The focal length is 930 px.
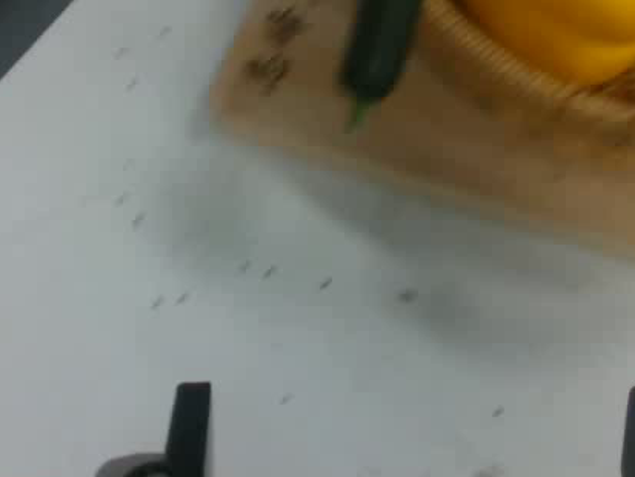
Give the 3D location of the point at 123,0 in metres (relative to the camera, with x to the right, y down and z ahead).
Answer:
(-0.093, -0.114, 0.443)

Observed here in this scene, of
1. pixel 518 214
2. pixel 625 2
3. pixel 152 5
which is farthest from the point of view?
pixel 152 5

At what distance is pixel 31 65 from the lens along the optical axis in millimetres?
432

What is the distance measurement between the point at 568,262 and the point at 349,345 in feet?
0.297

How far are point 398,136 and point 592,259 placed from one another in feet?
0.294

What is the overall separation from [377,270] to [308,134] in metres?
0.065

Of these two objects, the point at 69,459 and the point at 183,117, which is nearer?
the point at 69,459

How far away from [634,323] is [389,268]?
3.66 inches

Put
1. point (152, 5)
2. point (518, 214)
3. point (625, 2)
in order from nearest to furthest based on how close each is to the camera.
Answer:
1. point (625, 2)
2. point (518, 214)
3. point (152, 5)

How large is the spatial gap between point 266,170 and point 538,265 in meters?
0.117

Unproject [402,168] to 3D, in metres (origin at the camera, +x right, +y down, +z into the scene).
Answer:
(0.034, -0.029, 0.382)

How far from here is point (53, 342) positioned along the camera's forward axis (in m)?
0.376

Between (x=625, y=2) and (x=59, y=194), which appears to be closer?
(x=625, y=2)

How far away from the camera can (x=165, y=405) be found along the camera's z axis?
362 millimetres

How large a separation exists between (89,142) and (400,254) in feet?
0.479

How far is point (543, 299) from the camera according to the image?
0.366 meters

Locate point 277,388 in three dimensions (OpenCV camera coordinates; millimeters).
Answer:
(-16, 59, 362)

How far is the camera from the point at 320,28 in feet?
1.334

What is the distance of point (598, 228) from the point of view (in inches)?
14.30

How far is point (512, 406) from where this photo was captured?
35.2 cm

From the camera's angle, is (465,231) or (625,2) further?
(465,231)

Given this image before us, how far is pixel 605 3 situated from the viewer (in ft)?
1.088

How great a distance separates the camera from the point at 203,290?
37.8 centimetres
